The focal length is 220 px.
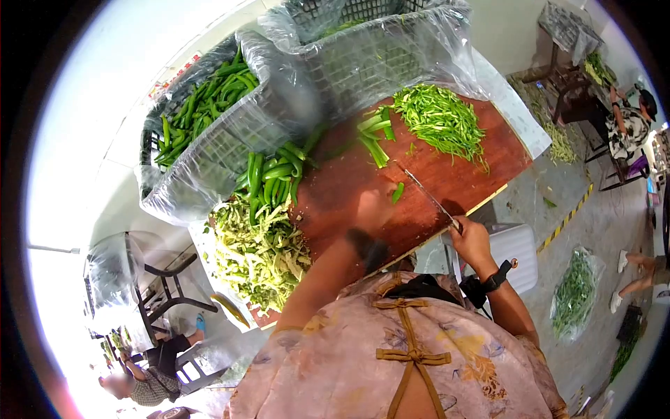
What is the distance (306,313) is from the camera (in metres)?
0.31

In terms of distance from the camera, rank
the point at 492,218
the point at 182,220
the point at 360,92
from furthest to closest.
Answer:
1. the point at 492,218
2. the point at 360,92
3. the point at 182,220

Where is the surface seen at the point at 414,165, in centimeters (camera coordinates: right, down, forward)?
(15.8, -14.7, 53.5)

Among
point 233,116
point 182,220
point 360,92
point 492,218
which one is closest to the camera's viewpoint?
point 233,116

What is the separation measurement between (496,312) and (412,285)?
0.18 m

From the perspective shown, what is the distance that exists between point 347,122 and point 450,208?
0.36 metres

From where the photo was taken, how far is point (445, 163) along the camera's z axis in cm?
52.2

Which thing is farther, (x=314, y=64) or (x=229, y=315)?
(x=229, y=315)

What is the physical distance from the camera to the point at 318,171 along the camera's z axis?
549 millimetres

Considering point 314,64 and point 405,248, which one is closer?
point 314,64

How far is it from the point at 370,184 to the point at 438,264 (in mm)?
864

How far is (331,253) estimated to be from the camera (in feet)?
1.27

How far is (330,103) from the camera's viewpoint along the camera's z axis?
48.7 cm

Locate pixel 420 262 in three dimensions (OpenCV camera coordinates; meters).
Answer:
(0.382, 0.233, 1.175)

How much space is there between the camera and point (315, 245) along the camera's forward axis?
21.68 inches

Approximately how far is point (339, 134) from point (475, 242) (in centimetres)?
43.1

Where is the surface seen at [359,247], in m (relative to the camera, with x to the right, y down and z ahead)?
(0.011, 0.049, 0.405)

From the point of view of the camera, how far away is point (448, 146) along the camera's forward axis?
0.52 metres

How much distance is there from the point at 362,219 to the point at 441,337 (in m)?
0.28

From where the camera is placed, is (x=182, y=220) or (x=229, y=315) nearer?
(x=182, y=220)

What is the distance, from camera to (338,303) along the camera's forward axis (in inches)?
11.19

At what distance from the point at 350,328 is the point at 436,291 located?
21.1 cm

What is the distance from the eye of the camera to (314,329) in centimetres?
23.5
